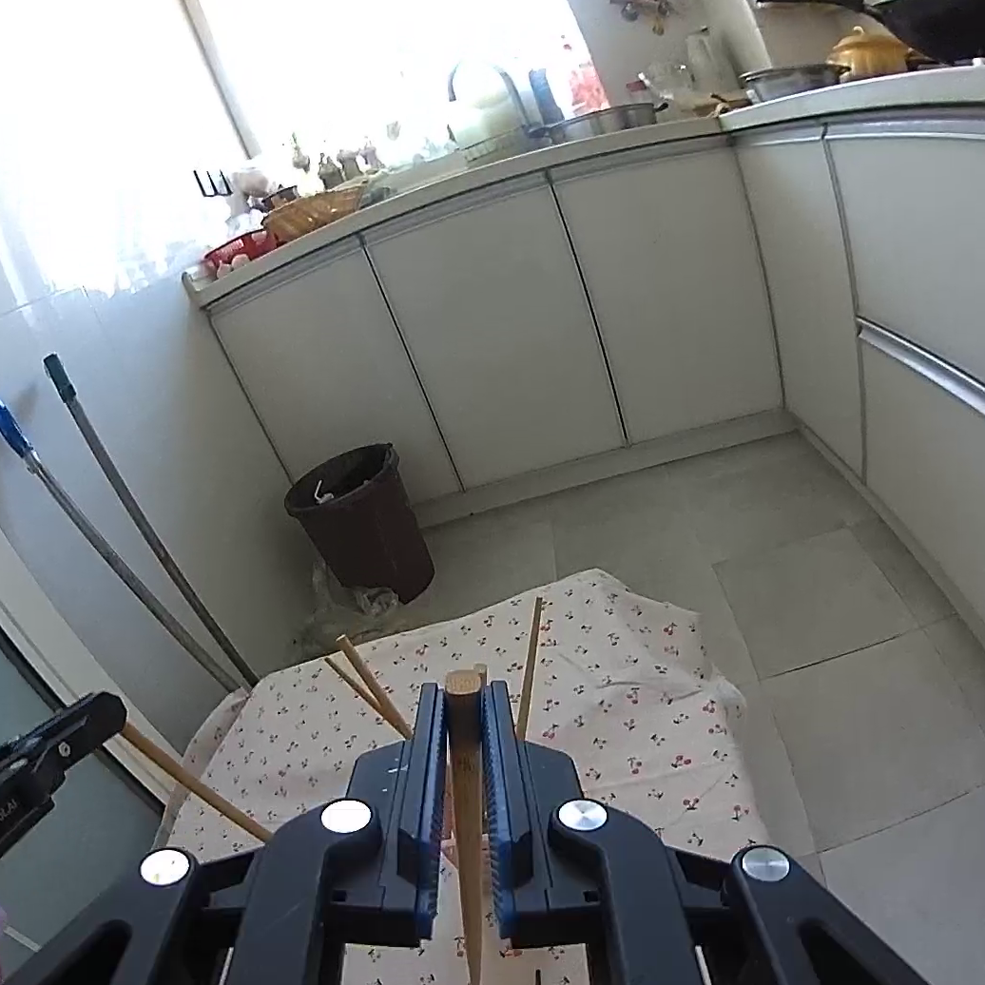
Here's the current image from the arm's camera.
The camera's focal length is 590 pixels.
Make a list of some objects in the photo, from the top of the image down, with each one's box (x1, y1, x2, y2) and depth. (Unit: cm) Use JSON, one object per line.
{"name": "metal basin", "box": [546, 103, 658, 144], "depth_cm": 98.7}
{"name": "wicker basket", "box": [263, 183, 364, 244], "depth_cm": 112.6}
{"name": "red bowl", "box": [203, 229, 277, 274], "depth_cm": 116.0}
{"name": "brown trash can", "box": [285, 443, 435, 603], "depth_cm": 110.7}
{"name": "clear plastic bag", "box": [299, 557, 402, 656], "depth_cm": 119.4}

